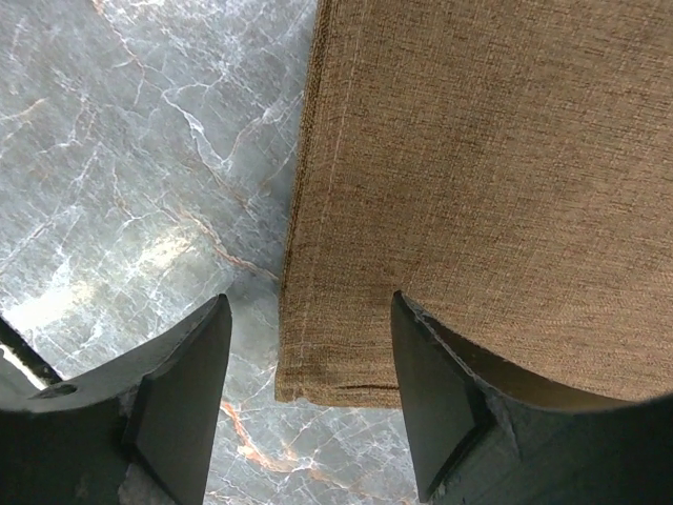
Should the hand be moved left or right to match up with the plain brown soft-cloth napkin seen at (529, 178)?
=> right
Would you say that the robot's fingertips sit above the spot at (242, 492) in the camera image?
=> yes
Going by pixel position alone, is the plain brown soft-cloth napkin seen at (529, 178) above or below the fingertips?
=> above
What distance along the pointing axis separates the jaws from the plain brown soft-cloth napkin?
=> about 24 mm
